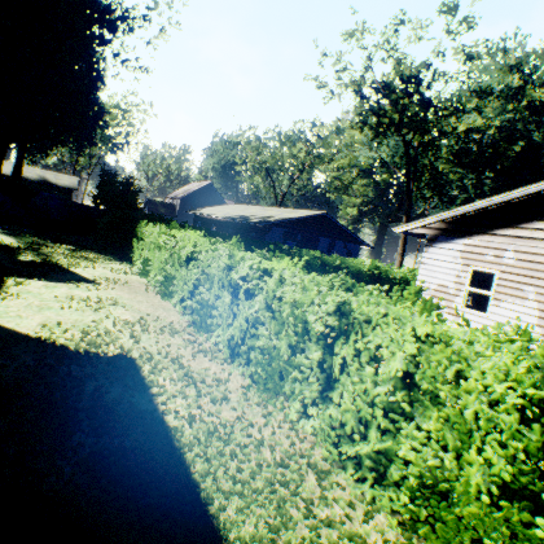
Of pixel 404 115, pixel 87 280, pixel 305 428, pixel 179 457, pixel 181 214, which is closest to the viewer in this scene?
pixel 179 457

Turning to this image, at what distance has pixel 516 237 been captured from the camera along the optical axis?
14.4 metres

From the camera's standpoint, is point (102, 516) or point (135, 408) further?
point (135, 408)

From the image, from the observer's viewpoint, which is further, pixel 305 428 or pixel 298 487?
pixel 305 428

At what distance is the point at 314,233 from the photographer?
3815 cm

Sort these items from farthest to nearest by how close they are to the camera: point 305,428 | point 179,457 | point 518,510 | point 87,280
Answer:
point 87,280 > point 305,428 > point 179,457 > point 518,510

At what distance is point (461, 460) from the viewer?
4.54m

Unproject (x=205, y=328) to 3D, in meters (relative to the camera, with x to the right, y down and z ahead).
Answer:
(-1.76, 1.43, 10.64)

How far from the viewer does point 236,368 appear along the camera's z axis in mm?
8438

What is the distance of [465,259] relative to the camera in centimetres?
1581

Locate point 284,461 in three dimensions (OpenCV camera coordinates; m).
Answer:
(0.13, 2.47, 5.65)

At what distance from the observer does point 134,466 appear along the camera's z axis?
4647mm

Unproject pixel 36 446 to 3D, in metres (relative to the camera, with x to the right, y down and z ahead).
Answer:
(-2.67, 1.97, 4.54)

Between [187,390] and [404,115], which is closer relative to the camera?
[187,390]

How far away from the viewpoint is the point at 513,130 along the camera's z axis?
209 ft

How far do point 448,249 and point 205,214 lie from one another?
3334 centimetres

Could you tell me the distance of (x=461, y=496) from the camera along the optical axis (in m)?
4.39

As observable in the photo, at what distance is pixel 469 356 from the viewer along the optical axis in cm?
464

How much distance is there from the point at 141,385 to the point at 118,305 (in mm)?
5406

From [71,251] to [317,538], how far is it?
1829cm

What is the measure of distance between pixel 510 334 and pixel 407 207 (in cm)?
3874

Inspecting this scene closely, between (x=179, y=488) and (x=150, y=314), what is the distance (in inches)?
293

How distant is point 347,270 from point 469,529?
26961 mm
